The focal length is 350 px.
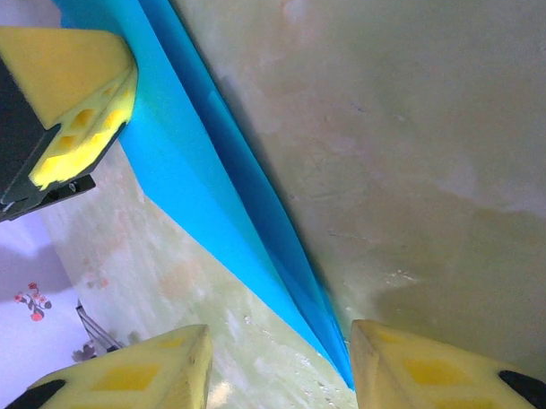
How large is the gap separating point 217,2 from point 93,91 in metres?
0.055

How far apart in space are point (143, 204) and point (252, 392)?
0.114m

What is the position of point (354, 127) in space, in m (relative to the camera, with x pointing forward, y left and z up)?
(0.077, -0.018, 0.017)

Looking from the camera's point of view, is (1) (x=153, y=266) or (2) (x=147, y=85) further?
(1) (x=153, y=266)

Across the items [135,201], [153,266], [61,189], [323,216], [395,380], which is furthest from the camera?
[153,266]

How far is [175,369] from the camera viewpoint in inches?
2.67

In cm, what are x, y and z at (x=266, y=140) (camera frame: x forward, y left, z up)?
(10.0, 0.2, 1.8)

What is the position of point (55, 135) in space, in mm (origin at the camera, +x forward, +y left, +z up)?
(117, 74, 23)

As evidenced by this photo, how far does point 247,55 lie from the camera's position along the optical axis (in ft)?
0.305

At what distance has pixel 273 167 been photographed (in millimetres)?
102

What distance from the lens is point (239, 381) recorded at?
187 mm

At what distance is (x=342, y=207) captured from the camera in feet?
0.292

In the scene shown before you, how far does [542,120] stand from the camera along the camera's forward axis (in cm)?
5.3

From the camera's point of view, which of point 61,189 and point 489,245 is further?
point 61,189

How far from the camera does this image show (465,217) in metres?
0.067

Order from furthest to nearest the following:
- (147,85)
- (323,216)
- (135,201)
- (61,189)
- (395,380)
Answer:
1. (135,201)
2. (61,189)
3. (147,85)
4. (323,216)
5. (395,380)

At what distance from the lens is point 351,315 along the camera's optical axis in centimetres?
10.1

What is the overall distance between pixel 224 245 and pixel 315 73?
0.078 metres

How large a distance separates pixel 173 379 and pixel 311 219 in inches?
2.10

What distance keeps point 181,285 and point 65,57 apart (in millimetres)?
125

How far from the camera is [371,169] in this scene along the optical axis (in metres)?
0.078

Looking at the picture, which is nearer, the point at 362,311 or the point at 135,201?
the point at 362,311

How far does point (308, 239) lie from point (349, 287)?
1.8 cm
